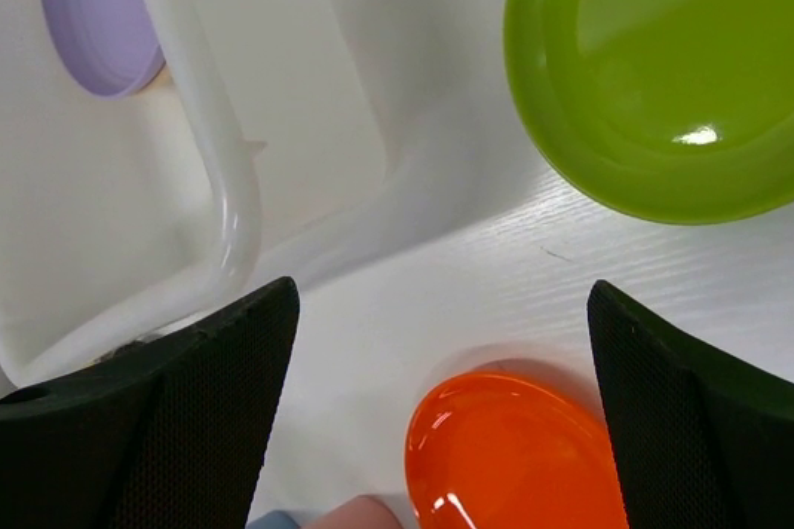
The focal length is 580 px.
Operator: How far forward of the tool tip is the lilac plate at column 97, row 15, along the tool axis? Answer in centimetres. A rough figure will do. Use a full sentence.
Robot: The forward offset of the lilac plate at column 97, row 15 from the gripper's fingertips along the approach axis is 32 cm.
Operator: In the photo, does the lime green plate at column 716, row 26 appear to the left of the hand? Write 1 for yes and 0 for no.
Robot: 0
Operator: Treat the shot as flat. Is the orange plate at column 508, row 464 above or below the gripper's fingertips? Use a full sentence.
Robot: In the shot, the orange plate at column 508, row 464 is below the gripper's fingertips.
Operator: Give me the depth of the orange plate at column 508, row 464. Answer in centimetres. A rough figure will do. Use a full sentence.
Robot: The z-distance from the camera to the orange plate at column 508, row 464 is 31 cm.
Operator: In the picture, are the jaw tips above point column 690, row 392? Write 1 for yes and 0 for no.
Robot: 1.
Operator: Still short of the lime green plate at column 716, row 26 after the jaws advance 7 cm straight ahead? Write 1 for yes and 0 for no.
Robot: 1
